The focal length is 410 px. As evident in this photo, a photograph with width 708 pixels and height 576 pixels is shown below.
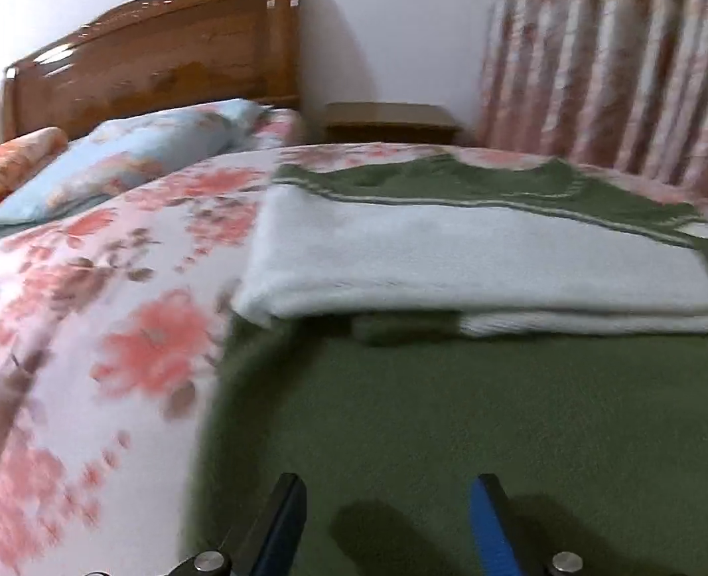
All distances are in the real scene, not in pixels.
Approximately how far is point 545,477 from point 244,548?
0.107 m

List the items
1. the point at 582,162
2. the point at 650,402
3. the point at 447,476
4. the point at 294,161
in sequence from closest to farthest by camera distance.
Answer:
the point at 447,476 < the point at 650,402 < the point at 294,161 < the point at 582,162

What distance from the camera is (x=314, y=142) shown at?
146.2 centimetres

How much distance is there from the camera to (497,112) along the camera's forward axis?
4.076 ft

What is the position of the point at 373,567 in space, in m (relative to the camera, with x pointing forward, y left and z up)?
(0.101, -0.005, -0.082)

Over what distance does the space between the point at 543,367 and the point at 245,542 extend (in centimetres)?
14.5

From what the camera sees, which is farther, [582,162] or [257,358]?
[582,162]

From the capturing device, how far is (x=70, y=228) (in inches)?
12.11

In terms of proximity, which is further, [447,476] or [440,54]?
[440,54]

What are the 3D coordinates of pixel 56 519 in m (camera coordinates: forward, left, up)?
(0.115, 0.127, -0.085)

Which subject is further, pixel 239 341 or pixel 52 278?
pixel 52 278

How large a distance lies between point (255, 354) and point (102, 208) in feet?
0.939

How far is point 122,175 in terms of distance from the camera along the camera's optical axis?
67.5 cm

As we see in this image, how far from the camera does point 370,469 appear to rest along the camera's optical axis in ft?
0.421

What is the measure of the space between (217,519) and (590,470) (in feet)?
0.447

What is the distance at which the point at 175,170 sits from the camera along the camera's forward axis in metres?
0.815

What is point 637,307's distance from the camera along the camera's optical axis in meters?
0.186

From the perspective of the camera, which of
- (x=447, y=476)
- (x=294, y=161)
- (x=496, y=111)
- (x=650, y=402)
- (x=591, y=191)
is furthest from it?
(x=496, y=111)

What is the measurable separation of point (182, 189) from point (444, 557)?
0.359 meters

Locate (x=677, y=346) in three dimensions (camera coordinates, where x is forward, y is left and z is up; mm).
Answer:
(175, -180, -23)

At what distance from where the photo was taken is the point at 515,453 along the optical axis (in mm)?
131

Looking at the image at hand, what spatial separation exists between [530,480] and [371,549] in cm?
6.1

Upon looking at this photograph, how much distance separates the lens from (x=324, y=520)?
0.374 feet
